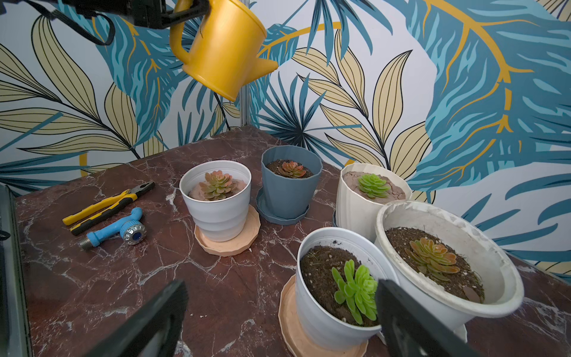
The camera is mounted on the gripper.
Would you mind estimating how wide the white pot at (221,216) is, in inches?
about 4.3 inches

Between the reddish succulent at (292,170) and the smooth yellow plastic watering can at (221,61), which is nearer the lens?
the smooth yellow plastic watering can

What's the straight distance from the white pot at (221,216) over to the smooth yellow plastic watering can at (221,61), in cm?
about 22.3 centimetres

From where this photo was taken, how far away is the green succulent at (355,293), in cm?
about 24.1 centimetres

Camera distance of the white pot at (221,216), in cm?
about 34.6 centimetres

